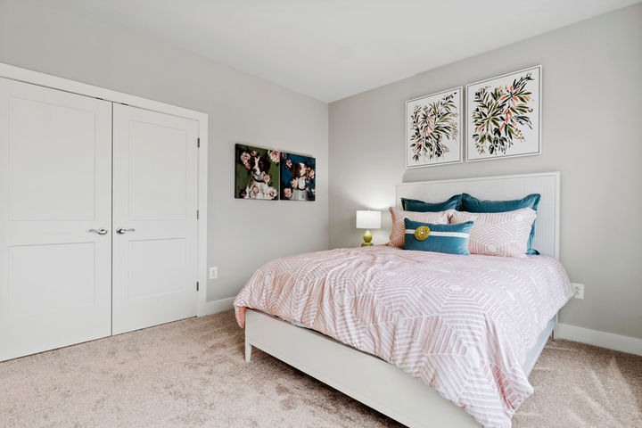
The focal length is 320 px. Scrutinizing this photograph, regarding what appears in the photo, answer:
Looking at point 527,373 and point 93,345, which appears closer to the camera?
point 527,373

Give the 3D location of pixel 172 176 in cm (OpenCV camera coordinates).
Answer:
(-135, -35, 291)

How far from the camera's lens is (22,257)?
2207 mm

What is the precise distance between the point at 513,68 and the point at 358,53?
4.54ft

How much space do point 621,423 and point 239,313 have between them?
208 cm

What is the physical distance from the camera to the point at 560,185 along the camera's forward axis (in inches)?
102

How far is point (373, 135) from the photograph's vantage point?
154 inches

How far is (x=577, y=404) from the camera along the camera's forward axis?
1642mm

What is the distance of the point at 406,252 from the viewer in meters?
2.42

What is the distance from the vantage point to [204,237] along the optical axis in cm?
312

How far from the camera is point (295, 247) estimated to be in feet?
13.1

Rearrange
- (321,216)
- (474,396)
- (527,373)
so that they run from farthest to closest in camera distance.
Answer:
(321,216), (527,373), (474,396)

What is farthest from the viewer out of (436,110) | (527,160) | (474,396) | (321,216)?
(321,216)

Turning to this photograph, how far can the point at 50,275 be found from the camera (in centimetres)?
232

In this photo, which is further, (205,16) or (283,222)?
(283,222)

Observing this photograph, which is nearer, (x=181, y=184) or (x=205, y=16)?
(x=205, y=16)

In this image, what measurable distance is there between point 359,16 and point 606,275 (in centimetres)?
272

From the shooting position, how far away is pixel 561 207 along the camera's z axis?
102 inches

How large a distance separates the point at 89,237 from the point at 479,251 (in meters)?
2.99

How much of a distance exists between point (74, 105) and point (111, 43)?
2.04 feet

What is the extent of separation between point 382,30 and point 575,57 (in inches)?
60.8

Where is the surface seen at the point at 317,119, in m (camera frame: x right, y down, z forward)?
(-0.04, -1.26, 4.29)

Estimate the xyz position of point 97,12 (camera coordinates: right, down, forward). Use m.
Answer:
(-1.72, -1.55, 2.45)
